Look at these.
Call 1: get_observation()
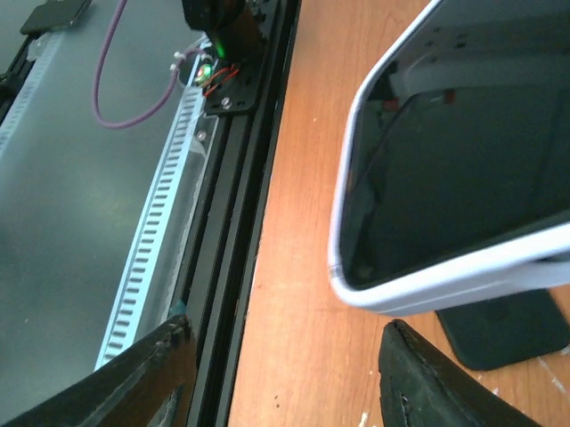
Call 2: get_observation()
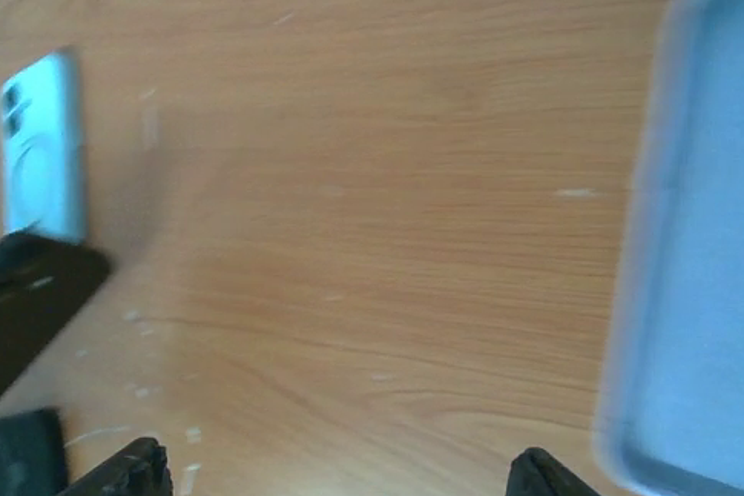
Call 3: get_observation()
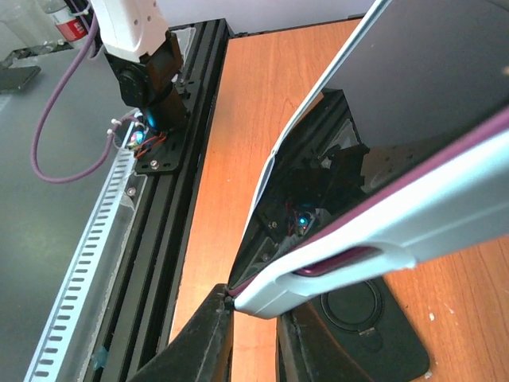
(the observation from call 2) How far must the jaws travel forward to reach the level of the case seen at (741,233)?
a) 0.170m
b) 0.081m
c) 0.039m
b)
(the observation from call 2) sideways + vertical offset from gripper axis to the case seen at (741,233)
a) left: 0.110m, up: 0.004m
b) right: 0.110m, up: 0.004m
b)
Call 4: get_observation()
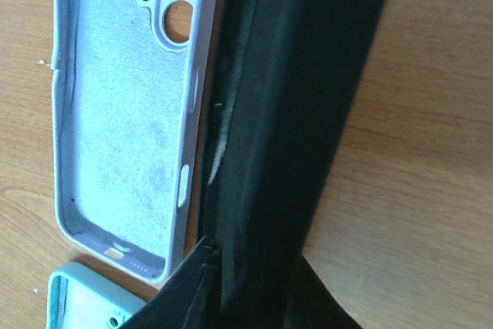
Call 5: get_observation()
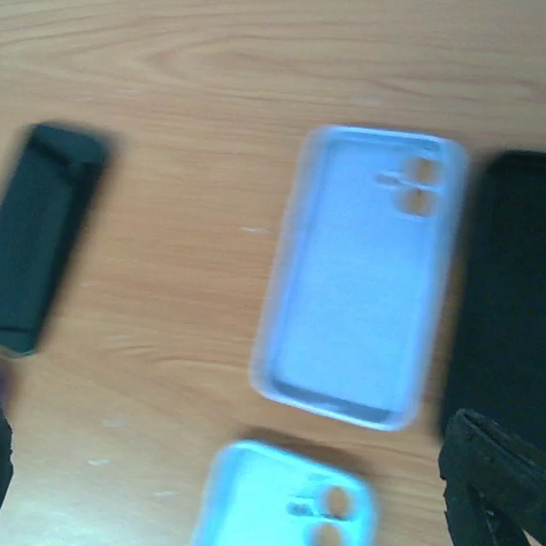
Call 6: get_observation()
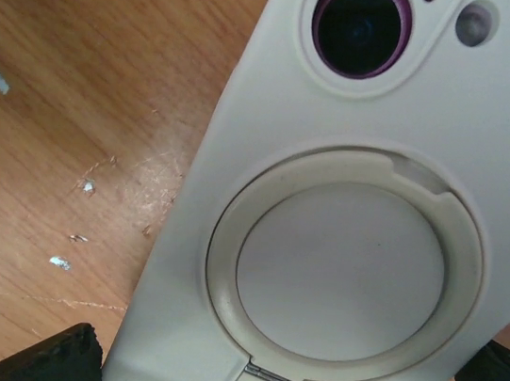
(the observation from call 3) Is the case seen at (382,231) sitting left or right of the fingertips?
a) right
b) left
a)
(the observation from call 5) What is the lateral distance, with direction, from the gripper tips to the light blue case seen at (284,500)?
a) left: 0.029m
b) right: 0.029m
b)
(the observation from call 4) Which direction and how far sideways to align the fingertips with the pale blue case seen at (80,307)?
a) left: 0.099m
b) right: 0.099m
a)
